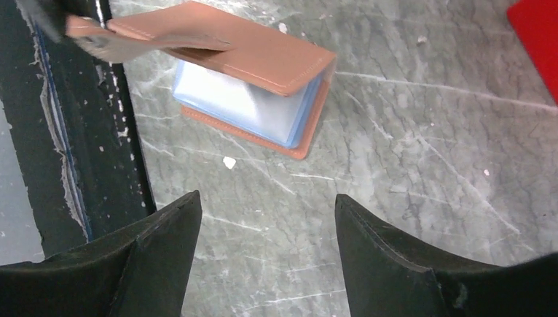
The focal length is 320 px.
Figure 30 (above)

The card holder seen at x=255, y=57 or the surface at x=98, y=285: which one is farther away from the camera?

It would be the card holder seen at x=255, y=57.

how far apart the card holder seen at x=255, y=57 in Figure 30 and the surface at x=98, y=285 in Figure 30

Roughly 0.119 metres in a straight line.

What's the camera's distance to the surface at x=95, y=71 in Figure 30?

Close to 0.261 metres.

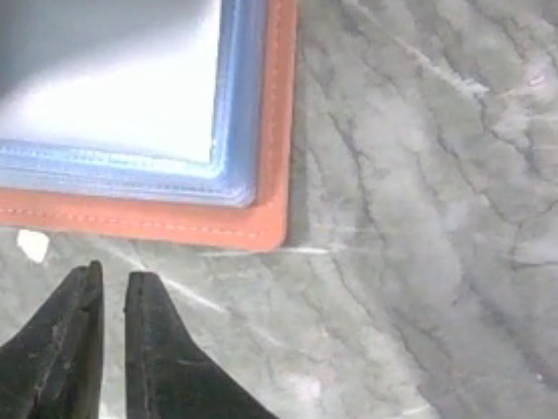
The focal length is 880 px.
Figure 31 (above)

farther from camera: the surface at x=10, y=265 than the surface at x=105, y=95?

Yes

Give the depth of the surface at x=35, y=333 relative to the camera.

It's about 0.108 metres away.

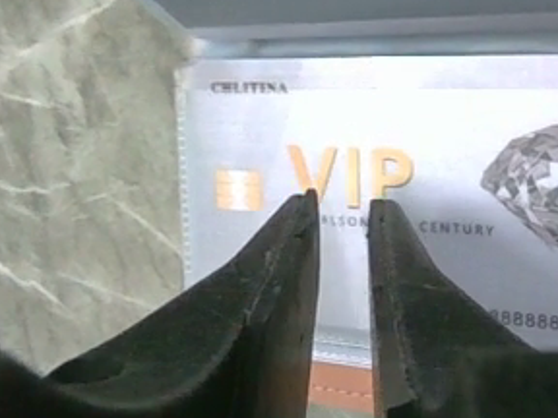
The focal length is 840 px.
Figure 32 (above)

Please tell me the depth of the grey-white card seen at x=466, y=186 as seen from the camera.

0.154 metres from the camera.

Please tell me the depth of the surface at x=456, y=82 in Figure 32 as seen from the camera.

Approximately 0.151 metres.

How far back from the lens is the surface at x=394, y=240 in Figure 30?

It's roughly 0.088 metres from the lens.

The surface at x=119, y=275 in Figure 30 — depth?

0.074 metres or so.

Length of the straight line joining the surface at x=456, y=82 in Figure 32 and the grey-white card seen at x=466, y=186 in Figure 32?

roughly 0.020 metres

